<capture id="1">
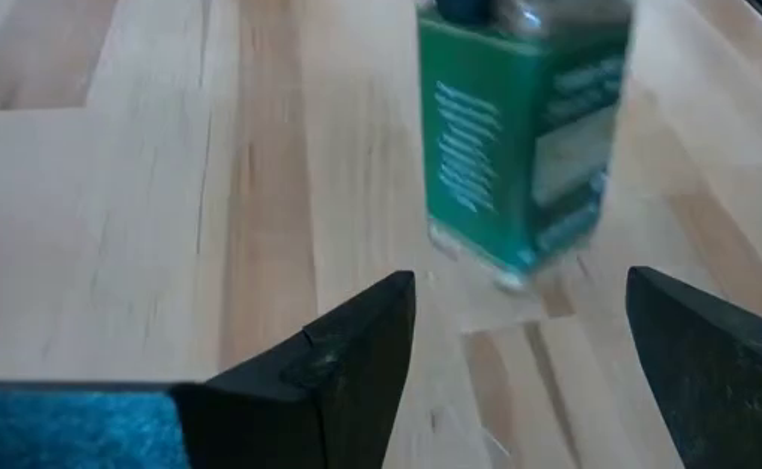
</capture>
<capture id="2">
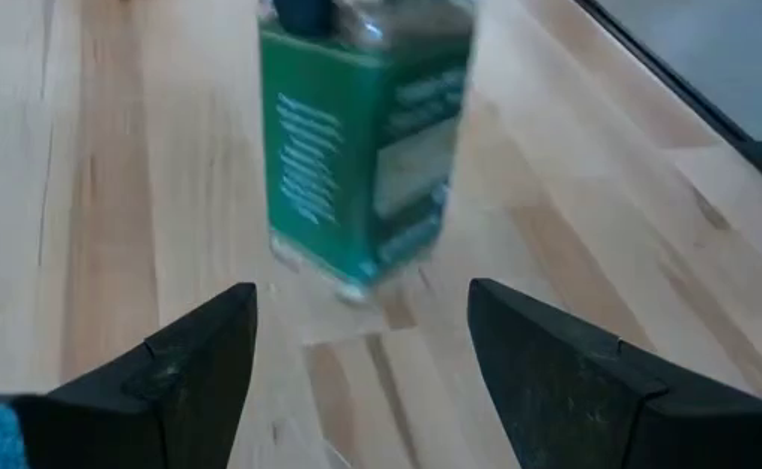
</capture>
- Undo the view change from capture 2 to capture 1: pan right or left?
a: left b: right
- b
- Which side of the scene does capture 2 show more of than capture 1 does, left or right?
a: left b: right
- b
